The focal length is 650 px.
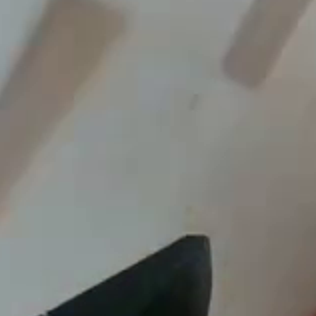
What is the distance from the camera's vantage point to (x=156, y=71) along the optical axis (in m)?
0.128

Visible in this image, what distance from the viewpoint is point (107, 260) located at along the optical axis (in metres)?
0.134

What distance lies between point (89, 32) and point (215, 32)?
0.024 metres

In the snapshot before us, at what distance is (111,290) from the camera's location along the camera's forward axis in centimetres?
8.7

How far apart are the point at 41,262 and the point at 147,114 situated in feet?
0.118

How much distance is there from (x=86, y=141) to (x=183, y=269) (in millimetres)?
46

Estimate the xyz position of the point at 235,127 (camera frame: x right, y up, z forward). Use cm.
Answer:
(1.5, 0.6, 12.5)

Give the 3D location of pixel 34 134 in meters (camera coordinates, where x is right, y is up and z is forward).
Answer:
(-0.022, 0.004, 0.135)

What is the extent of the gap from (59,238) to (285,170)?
4.6cm

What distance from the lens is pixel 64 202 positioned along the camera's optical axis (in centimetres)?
13.5

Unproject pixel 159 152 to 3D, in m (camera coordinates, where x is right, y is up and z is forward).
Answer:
(0.001, 0.001, 0.129)

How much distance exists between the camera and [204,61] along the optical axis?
0.125 meters

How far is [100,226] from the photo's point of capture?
133 mm

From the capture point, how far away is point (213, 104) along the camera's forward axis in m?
0.126

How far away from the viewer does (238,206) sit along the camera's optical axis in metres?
0.126

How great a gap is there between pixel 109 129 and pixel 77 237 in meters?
0.022

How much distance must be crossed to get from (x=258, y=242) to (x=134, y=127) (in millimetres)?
33

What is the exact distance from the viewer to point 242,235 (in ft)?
0.415
